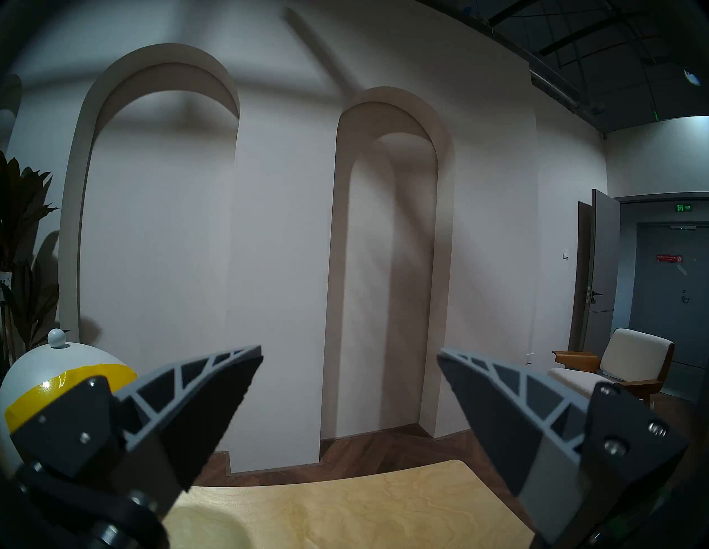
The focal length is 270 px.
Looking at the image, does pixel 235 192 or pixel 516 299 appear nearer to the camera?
pixel 235 192

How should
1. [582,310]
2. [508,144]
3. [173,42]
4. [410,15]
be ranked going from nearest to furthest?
1. [173,42]
2. [410,15]
3. [508,144]
4. [582,310]

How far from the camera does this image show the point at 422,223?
207.1cm

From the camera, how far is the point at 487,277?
209.1 centimetres

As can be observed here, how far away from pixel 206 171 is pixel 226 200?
202 mm

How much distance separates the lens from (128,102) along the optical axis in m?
1.233

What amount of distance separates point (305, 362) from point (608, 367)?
7.234 feet

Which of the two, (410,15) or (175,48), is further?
(410,15)

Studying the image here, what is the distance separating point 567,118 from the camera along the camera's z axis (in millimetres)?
2571

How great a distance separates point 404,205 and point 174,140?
154.4cm

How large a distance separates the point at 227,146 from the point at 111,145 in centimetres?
66.5

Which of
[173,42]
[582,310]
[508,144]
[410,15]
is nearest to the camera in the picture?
[173,42]

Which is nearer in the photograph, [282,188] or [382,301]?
[282,188]

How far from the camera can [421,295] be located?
83.08 inches

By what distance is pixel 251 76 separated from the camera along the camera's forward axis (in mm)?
1381

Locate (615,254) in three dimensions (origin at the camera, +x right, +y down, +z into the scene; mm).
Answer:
(3116, -239, 2755)

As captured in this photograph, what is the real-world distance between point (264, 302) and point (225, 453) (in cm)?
103.1

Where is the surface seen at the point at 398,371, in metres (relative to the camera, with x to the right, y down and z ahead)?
(0.341, 0.754, 2.068)

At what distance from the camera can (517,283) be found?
2.223 m

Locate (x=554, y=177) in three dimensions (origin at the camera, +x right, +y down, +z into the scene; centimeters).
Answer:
(201.8, -97.1, 247.4)

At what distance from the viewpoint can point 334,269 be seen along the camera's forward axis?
1812 mm

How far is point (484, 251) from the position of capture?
2065mm

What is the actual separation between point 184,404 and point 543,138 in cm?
331.4
